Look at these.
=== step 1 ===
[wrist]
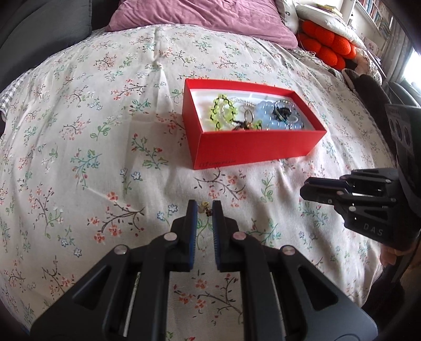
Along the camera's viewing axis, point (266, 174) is 18.3 centimeters out.
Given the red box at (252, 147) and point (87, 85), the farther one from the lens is point (87, 85).
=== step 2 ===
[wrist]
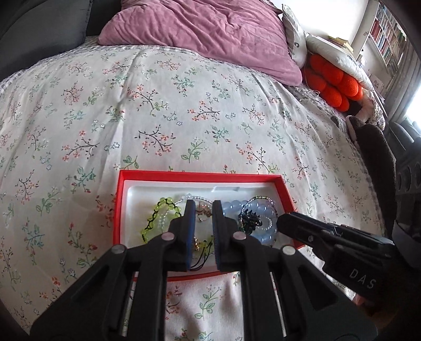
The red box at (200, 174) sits 15.2 centimeters from the camera.
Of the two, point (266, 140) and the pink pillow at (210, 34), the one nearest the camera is point (266, 140).
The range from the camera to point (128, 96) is 23.9 centimeters.
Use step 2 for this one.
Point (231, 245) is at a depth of 7.3 centimeters.
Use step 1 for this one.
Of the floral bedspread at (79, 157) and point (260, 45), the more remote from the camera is point (260, 45).
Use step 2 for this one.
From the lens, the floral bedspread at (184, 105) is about 26.9 centimeters away.
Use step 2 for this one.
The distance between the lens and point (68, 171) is 15.2 centimeters.
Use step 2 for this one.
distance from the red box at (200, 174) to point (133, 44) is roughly 50.8 centimeters
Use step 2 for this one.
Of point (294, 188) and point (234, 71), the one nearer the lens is point (294, 188).
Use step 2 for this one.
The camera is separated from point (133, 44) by 37.7 centimeters.
